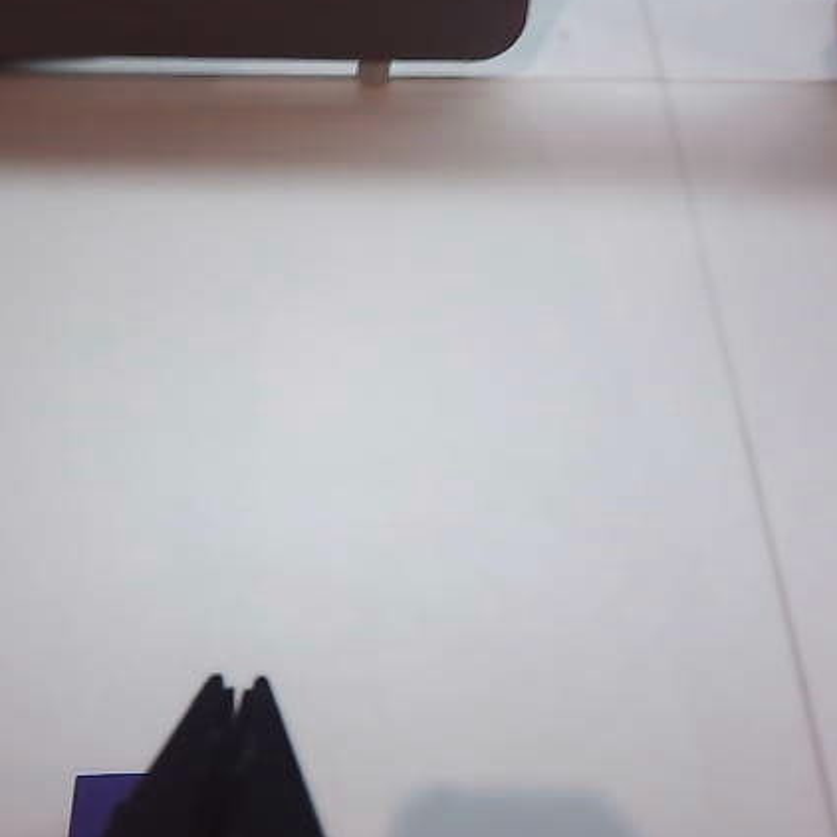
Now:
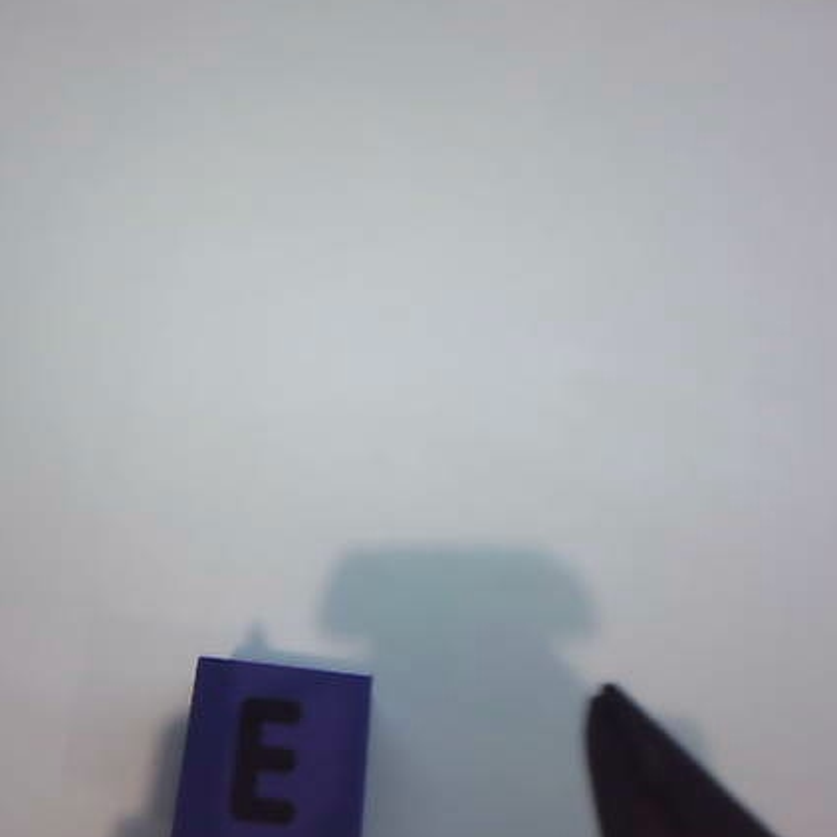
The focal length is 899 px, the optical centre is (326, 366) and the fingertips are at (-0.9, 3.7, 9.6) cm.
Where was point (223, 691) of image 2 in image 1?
[91, 799]
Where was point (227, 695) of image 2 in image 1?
[95, 802]
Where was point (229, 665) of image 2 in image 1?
[96, 779]
